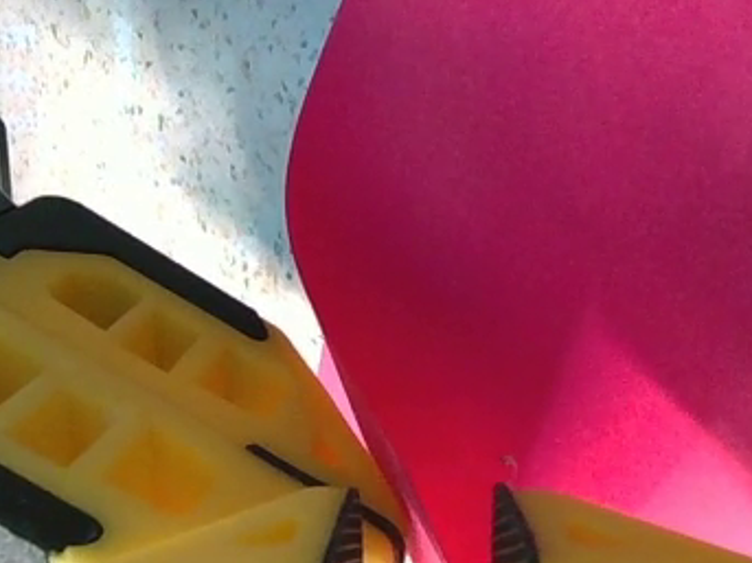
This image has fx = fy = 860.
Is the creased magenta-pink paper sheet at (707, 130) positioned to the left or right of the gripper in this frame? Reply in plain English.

right

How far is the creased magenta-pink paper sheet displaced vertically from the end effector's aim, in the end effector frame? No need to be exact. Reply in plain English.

Move 4 centimeters up.

